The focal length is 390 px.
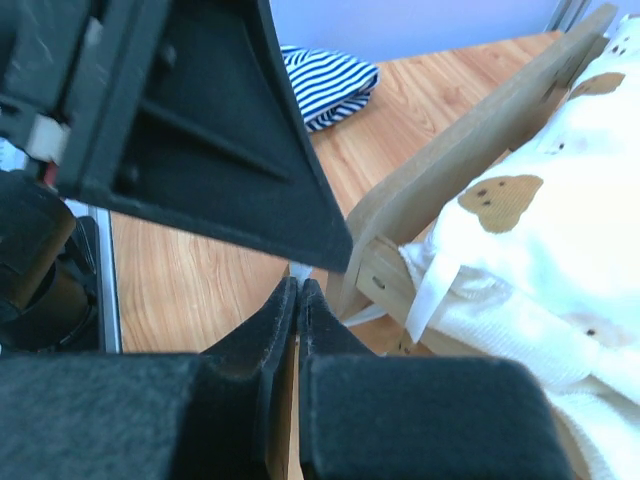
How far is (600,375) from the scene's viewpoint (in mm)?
164

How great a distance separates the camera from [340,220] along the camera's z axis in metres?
0.127

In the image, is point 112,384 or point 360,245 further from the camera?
point 360,245

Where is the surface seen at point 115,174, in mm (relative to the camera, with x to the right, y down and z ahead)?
(-43, -13, 82)

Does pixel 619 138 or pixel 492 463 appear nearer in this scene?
pixel 492 463

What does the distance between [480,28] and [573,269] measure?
56.4 cm

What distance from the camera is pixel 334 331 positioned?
0.093 metres

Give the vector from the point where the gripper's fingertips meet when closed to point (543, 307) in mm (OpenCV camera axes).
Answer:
(107, 12, 23)

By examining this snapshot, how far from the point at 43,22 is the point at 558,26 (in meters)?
0.781

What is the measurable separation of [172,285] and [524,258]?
27.7 cm

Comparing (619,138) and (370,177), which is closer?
(619,138)

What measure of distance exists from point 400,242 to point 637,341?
5.34 inches

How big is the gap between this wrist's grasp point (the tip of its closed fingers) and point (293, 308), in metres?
0.038

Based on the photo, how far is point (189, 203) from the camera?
101 mm

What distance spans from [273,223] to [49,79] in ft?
0.210

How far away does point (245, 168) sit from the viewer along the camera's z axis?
0.354 feet

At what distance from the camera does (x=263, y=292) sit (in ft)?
1.108

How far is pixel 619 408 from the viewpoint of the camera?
16.1cm

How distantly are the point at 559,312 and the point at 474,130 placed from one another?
12.5 centimetres

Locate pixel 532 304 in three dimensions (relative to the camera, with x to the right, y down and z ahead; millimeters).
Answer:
(96, 30, 172)

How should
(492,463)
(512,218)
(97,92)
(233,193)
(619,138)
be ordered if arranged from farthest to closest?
(619,138) > (512,218) > (233,193) > (97,92) > (492,463)

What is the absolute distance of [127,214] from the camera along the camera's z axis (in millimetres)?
86

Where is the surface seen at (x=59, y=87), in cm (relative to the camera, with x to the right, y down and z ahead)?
(-6.0, -3.5, 8.9)

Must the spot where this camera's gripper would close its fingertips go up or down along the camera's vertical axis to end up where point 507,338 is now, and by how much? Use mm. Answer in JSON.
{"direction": "down", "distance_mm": 25}

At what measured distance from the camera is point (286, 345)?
0.086 meters

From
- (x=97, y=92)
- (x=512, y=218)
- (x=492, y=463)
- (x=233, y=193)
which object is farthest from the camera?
(x=512, y=218)

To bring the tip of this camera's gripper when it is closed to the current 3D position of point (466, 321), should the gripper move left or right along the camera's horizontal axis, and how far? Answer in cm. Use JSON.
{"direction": "right", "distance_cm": 7.5}
